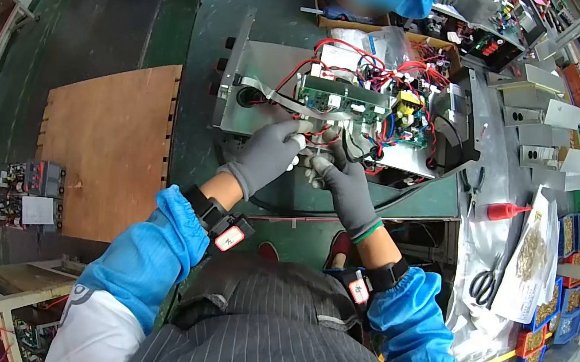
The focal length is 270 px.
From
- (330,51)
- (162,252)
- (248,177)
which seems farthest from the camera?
(330,51)

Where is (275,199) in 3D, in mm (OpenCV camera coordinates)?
(-32, 42, 610)

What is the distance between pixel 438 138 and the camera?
0.48m

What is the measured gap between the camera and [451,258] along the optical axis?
64.5 cm

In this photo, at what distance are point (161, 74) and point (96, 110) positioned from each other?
438mm

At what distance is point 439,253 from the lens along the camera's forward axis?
0.71 meters

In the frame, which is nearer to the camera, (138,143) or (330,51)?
(330,51)

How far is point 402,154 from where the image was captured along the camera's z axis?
460 millimetres

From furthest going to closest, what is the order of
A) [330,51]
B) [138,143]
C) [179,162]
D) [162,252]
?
[138,143]
[179,162]
[330,51]
[162,252]

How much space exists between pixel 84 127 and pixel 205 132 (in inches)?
43.12

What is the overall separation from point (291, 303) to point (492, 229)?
564 millimetres

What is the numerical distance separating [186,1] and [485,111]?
1.87m

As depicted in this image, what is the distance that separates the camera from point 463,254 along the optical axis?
0.61 metres

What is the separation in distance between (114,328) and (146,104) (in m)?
1.31

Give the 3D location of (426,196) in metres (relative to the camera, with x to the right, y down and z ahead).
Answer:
(0.352, 0.035, 0.635)

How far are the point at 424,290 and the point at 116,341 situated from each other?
392mm

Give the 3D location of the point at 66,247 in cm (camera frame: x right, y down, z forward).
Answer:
(-128.4, 37.3, 114.4)

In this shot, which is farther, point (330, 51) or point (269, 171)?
point (330, 51)

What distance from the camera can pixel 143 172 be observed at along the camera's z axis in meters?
1.18

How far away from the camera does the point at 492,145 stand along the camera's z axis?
65.4 centimetres

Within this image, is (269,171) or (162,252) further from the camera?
(269,171)

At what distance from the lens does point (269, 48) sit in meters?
0.50

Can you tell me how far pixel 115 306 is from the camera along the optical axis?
0.22m
